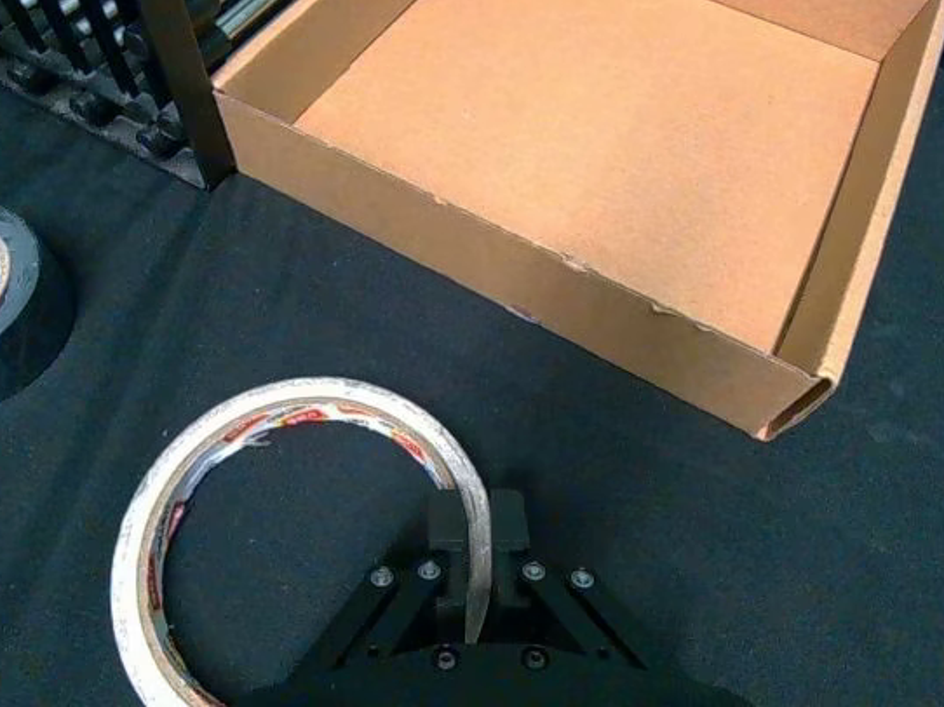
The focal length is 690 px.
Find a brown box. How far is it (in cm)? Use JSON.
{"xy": [624, 101], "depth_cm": 27.3}
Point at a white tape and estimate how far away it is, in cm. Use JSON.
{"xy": [244, 420], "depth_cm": 19.1}
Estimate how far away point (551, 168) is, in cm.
25.3
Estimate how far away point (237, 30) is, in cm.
22.6
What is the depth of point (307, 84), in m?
0.257
